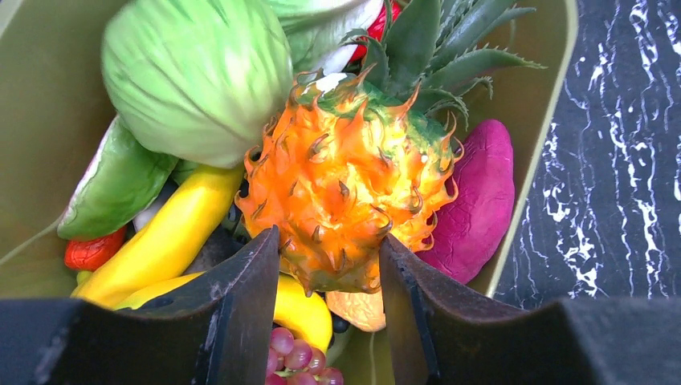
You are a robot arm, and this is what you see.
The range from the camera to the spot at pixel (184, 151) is 17.9 cm.
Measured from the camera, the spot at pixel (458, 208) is 18.7 cm away.
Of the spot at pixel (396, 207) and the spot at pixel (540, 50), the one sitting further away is the spot at pixel (540, 50).
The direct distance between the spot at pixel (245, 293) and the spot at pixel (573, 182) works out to 44.3 cm.
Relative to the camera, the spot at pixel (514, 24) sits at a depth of 25.4 cm.
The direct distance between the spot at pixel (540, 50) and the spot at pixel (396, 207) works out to 18.5 cm.
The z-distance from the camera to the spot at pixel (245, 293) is 8.9 cm.
